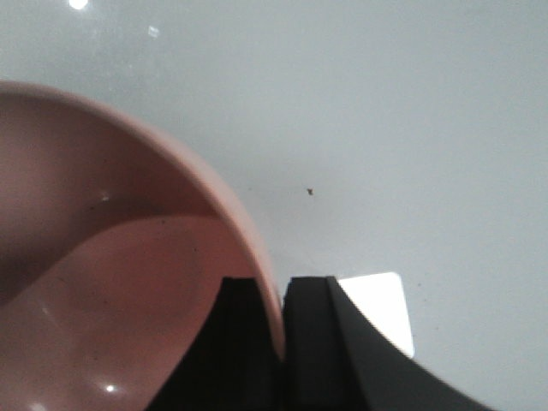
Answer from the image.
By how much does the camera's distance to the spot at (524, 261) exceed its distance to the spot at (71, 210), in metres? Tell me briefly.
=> Roughly 0.085 metres.
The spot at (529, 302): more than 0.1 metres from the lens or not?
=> yep
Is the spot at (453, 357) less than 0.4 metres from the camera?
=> yep
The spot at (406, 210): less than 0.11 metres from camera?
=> nope
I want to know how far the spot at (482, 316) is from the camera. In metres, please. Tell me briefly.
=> 0.243 metres.
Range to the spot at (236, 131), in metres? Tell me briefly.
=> The camera is 0.245 metres from the spot at (236, 131).
